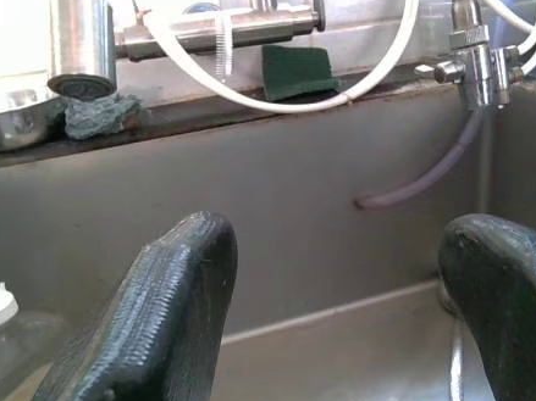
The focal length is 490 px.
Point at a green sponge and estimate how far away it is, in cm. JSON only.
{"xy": [297, 71], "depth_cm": 44.0}
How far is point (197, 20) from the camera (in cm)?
37.7
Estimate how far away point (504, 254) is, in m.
0.079
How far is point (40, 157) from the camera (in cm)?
36.7
